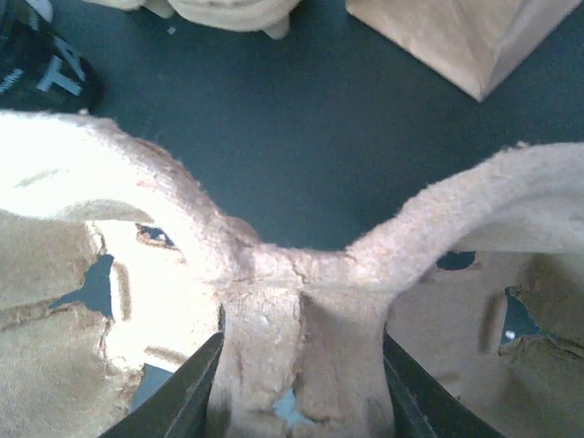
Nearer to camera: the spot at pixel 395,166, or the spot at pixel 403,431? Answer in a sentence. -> It's the spot at pixel 403,431.
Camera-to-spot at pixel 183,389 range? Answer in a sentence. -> It's about 67 millimeters away.
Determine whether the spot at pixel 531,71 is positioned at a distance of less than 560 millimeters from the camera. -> yes
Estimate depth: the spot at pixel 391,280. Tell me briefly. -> About 66 millimeters from the camera.
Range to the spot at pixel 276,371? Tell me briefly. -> Estimated at 69 millimeters.
